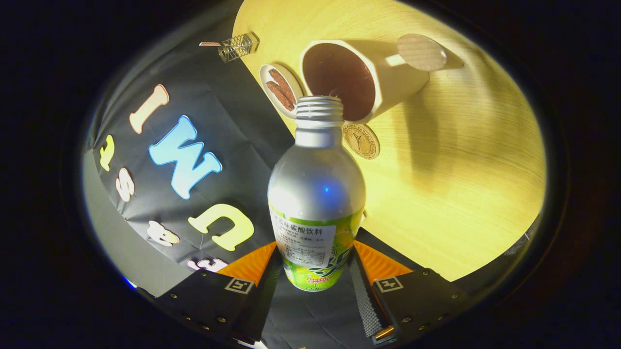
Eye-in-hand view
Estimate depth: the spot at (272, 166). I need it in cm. 68.3 centimetres
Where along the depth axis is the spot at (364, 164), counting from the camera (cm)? 36.2 centimetres
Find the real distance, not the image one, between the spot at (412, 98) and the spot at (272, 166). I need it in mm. 618 millimetres
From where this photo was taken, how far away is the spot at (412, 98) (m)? 0.153 metres
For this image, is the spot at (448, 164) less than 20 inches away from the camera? Yes
